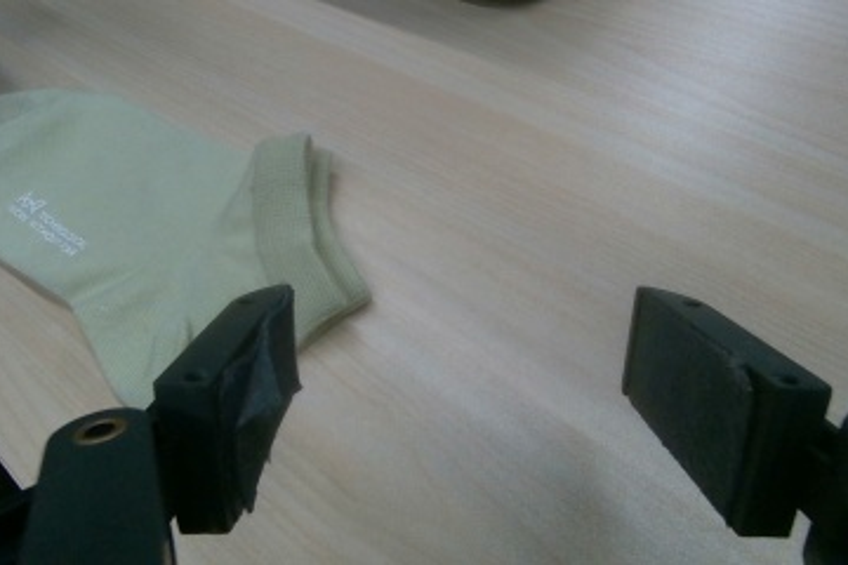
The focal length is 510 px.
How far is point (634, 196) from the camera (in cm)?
17.1
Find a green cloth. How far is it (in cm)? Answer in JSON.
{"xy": [151, 224], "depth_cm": 18.8}
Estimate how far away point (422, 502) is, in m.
0.13
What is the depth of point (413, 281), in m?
0.16
